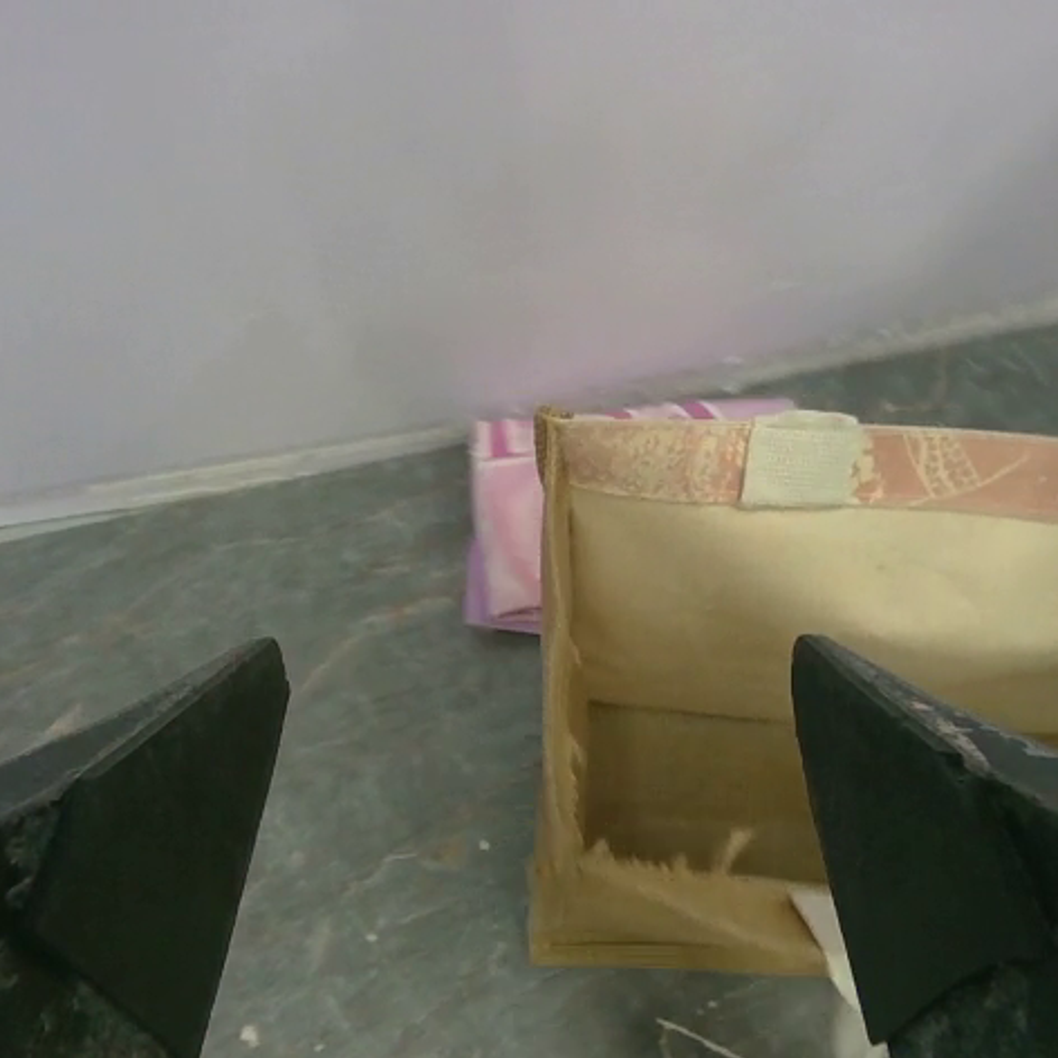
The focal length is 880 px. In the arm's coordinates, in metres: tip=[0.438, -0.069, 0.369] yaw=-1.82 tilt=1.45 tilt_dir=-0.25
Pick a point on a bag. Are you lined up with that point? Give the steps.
Bag: pixel (1054, 583)
Going straight down, the gripper lands at: (568, 941)
Offset right in the image ≈ 0.183 m
Offset up in the image ≈ 0.090 m
Image right, in the arm's axes = (cos(yaw), sin(yaw)) = (cos(-1.82), sin(-1.82)) = (-0.247, -0.969)
Image up, in the arm's axes = (-sin(yaw), cos(yaw)) = (0.969, -0.247)
Move = offset right * image right + offset up * image up = 0.183 * (-0.247, -0.969) + 0.090 * (0.969, -0.247) = (0.042, -0.200) m
Target = tip + move = (0.438, -0.069) + (0.042, -0.200) = (0.480, -0.269) m
Distance to move = sqrt(0.042^2 + (-0.200)^2) = 0.204 m
Lined up (within 0.02 m)? 0.204 >= 0.02, so no
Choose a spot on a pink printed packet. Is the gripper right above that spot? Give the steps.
Pink printed packet: pixel (500, 599)
Going straight down, the gripper lands at: (568, 941)
Offset right in the image ≈ -0.034 m
Offset up in the image ≈ 0.180 m
Image right, in the arm's axes = (cos(yaw), sin(yaw)) = (cos(-1.82), sin(-1.82)) = (-0.247, -0.969)
Image up, in the arm's axes = (-sin(yaw), cos(yaw)) = (0.969, -0.247)
Move = offset right * image right + offset up * image up = -0.034 * (-0.247, -0.969) + 0.180 * (0.969, -0.247) = (0.183, -0.012) m
Target = tip + move = (0.438, -0.069) + (0.183, -0.012) = (0.621, -0.081) m
Distance to move = sqrt(0.183^2 + (-0.012)^2) = 0.183 m
Lined up (within 0.02 m)? 0.183 >= 0.02, so no
